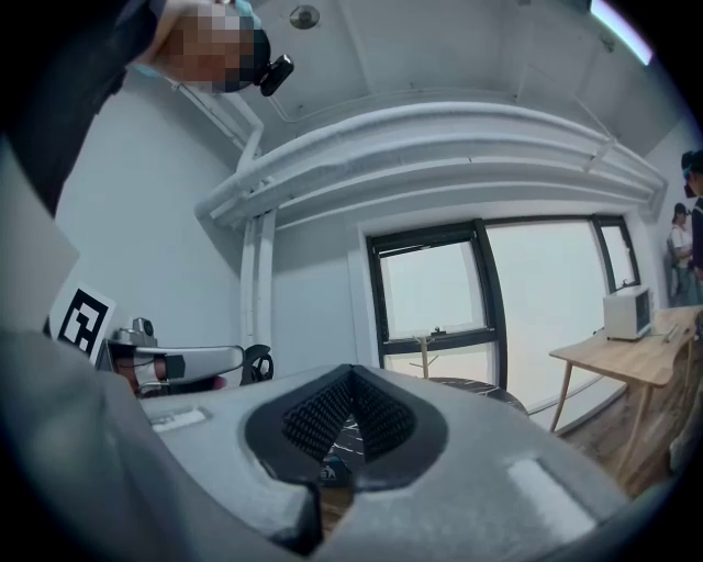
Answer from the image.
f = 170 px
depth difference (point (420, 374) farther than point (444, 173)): 18.0 cm
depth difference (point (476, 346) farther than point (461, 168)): 16.0 cm
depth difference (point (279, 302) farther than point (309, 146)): 51.4 cm
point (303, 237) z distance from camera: 122.1 cm
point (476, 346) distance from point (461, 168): 129.9 cm
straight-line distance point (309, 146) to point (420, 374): 164.4 cm
